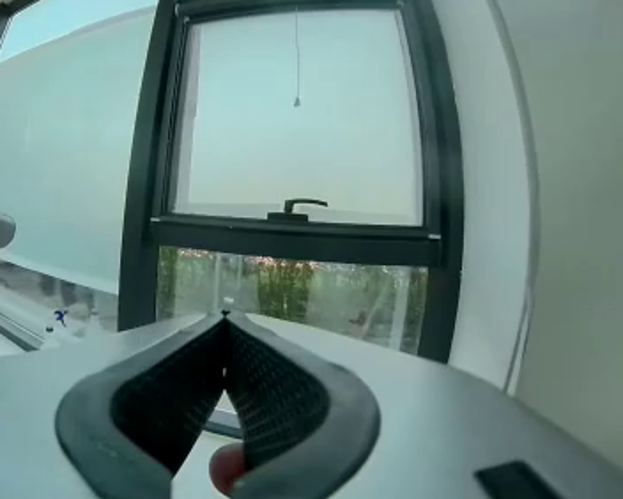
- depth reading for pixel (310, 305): 33.5 inches
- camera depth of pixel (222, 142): 30.4 inches
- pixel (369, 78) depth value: 30.1 inches
